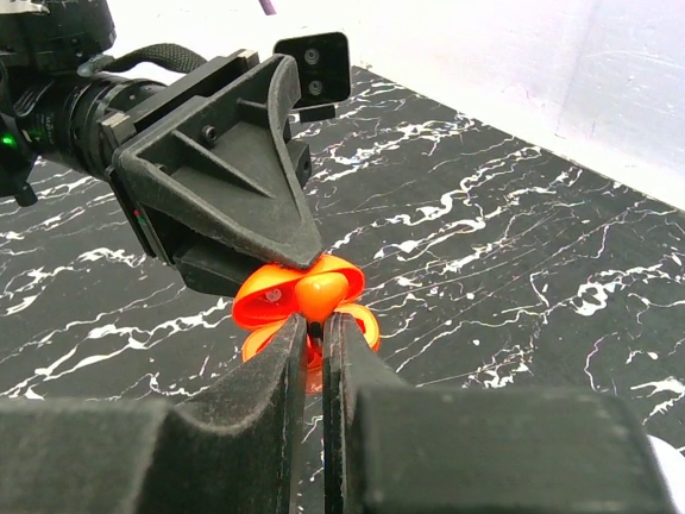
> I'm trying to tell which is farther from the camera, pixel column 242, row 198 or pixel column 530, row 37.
Pixel column 530, row 37.
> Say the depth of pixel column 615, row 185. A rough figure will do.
Around 51cm.
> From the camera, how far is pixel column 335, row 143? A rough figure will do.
Around 60cm.
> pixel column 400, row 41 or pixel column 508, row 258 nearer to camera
Pixel column 508, row 258.
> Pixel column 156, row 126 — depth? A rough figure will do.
Around 18cm.
